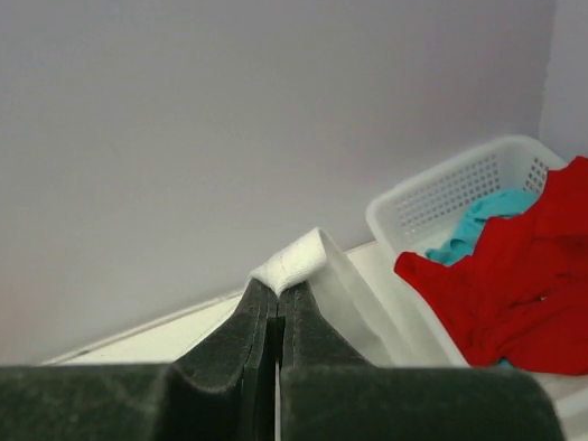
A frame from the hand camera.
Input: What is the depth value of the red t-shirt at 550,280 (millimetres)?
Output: 532 millimetres
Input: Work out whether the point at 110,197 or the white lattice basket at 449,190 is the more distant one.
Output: the white lattice basket at 449,190
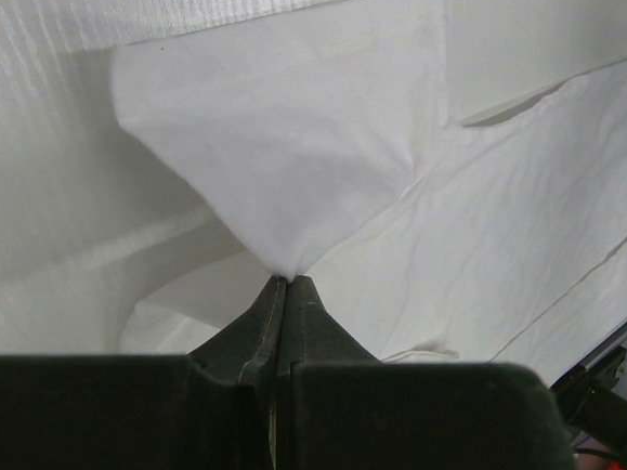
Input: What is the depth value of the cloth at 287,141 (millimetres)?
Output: 186 millimetres
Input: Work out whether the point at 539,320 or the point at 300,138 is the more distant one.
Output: the point at 539,320
